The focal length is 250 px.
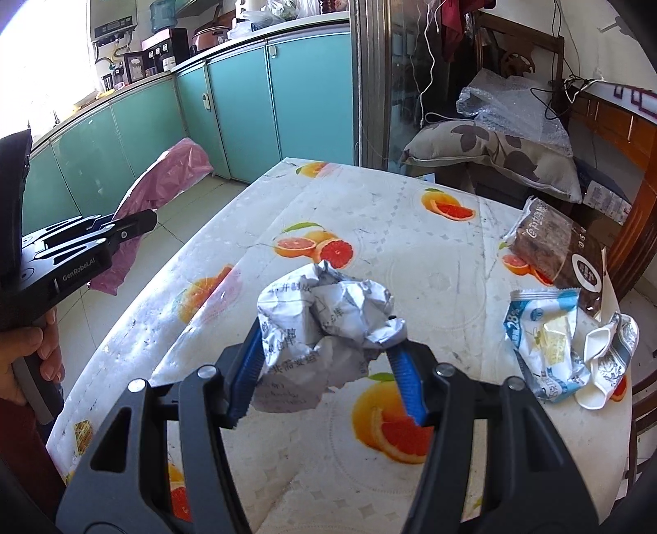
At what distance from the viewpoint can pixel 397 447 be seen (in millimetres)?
115

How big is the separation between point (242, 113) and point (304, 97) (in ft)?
1.183

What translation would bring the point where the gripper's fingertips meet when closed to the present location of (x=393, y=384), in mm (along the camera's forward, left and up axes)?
(16, -42, -46)

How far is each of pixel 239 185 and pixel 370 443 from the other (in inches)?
53.59

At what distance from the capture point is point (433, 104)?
61.7cm

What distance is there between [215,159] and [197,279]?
1307 mm

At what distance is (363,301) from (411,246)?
0.510 ft

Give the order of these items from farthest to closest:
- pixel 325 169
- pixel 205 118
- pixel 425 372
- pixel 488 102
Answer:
pixel 205 118, pixel 488 102, pixel 325 169, pixel 425 372

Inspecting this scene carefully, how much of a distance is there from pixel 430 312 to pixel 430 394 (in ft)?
0.408

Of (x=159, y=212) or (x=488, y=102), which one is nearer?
(x=488, y=102)

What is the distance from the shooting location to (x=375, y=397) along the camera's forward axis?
14.1 centimetres

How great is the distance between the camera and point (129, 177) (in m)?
1.088

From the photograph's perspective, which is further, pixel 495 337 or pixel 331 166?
pixel 331 166

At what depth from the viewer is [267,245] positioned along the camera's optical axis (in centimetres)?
24.4

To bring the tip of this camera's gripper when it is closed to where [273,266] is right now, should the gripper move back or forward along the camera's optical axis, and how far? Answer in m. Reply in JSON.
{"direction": "forward", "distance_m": 0.095}

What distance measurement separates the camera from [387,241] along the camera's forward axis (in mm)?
239

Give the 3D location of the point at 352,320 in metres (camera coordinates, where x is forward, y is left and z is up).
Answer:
(0.092, -0.009, -0.024)

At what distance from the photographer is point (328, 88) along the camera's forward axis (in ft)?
2.165

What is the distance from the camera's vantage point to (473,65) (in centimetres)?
62.4

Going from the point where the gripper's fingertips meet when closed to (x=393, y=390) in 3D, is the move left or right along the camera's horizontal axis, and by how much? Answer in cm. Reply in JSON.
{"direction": "right", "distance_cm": 4.2}

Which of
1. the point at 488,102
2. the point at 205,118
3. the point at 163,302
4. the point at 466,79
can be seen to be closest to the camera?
the point at 163,302

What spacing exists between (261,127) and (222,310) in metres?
0.951

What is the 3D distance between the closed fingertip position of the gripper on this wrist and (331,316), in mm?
39

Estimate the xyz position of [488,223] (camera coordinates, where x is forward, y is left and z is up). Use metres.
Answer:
(0.256, -0.192, 0.040)

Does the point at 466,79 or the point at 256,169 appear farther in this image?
the point at 256,169

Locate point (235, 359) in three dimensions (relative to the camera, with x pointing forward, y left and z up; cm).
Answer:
(8.2, 3.3, -3.7)

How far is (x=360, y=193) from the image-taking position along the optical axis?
0.302 m
